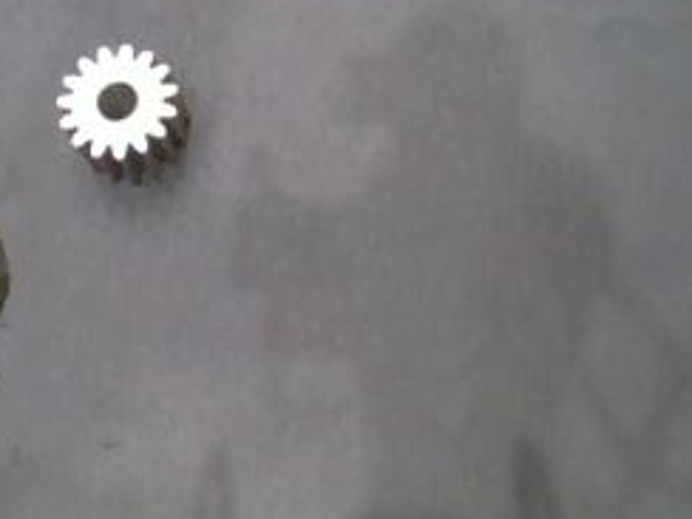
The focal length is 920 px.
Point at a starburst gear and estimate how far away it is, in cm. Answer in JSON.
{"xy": [126, 120], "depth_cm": 31.5}
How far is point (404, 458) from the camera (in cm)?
30.8
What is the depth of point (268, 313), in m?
0.323
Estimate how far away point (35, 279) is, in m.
0.333
